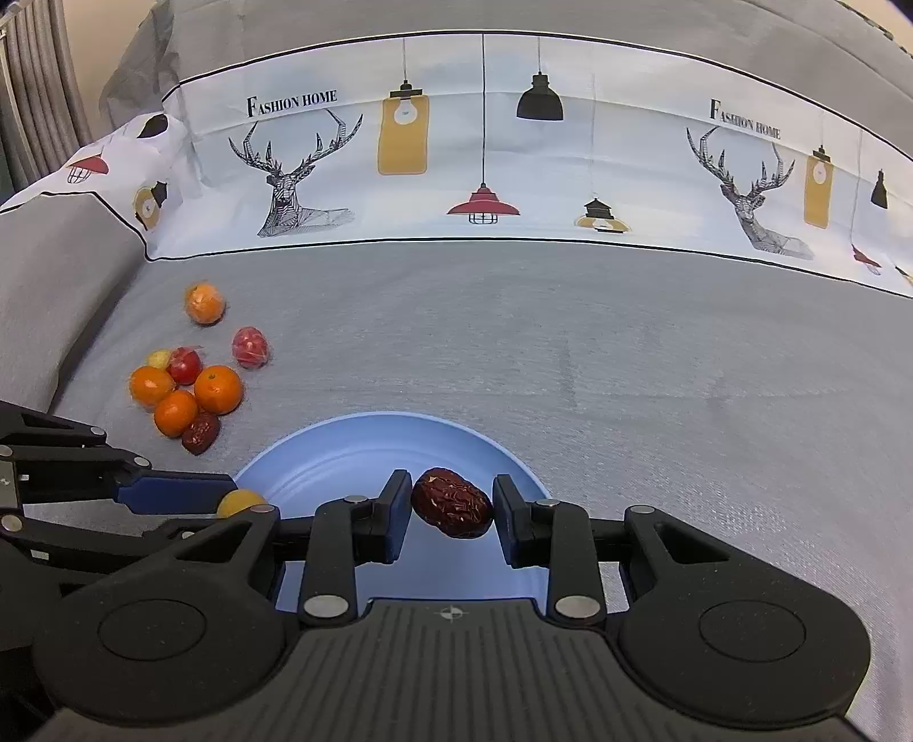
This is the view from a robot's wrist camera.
approx. length of the dark red fruit located at x=448, y=503: 1 inch
camera-to-orange located at x=220, y=390 distance: 11 inches
the blue bowl camera range: 10 inches
distance the blue bowl located at x=350, y=454 to the dark red fruit located at x=448, y=503: 5 inches
